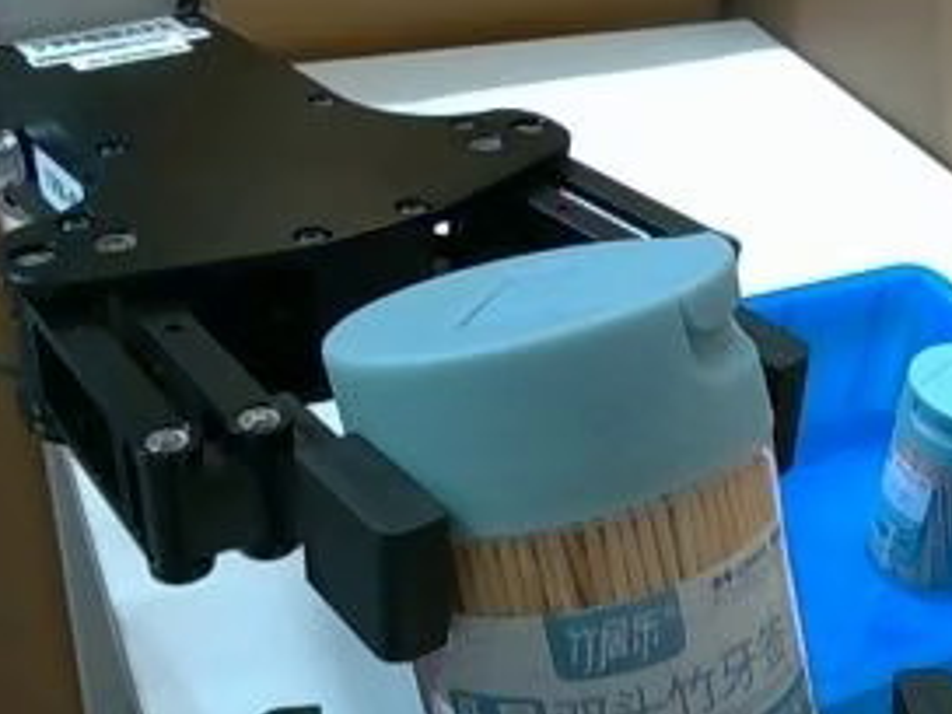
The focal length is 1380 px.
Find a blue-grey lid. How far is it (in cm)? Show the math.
Position in the image: (558, 386)
Edges: (365, 435), (745, 340)
Apparent span = sqrt((745 - 365)^2 + (435 - 340)^2) = 392 px
Physical span ≈ 4.3 cm
Depth = focal length * physical span / apparent span = 1380 * 4.3 / 392 = 15.1 cm
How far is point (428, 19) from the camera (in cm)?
84.6
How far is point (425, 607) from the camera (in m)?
0.143
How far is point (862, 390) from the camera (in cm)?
56.8
